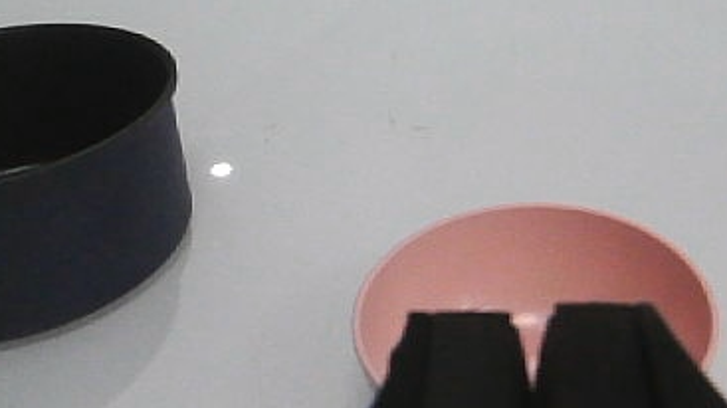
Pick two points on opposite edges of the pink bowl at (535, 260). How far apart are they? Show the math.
True size: about 13.9 cm
Opposite edges: (357, 298), (706, 281)
Size in pixels = sqrt((706 - 357)^2 + (298 - 281)^2) = 349 px
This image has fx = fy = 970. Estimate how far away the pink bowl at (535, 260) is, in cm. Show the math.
Distance from the camera = focal length * true size / size in pixels = 970 * 13.9 / 349 = 38.6 cm
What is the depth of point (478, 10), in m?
0.766
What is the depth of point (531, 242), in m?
0.428
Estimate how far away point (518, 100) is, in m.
0.636
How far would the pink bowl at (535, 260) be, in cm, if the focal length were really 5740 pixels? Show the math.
Distance from the camera = focal length * true size / size in pixels = 5740 * 13.9 / 349 = 228.6 cm
